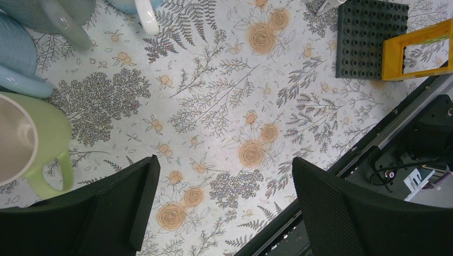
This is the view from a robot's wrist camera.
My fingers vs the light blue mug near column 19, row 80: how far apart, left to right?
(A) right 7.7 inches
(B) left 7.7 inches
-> B
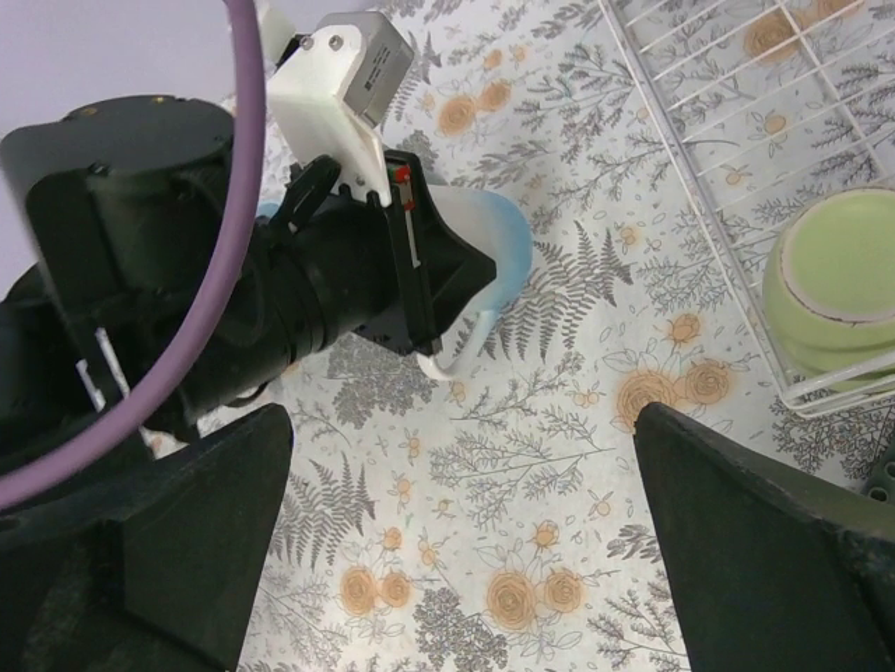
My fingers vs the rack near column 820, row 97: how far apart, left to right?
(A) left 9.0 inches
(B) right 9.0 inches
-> B
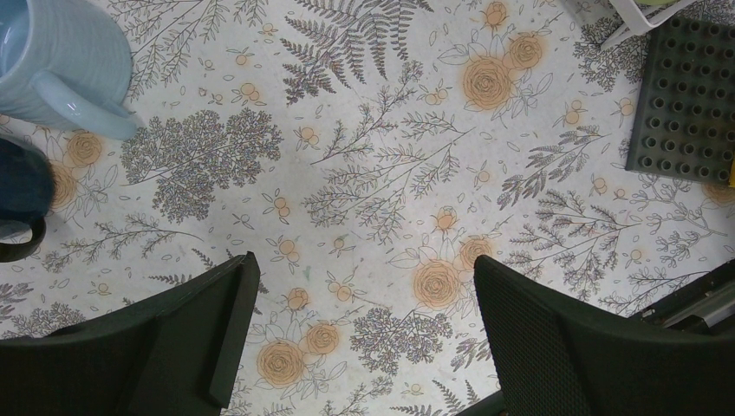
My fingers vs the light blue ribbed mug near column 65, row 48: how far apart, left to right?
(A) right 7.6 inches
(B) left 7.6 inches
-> B
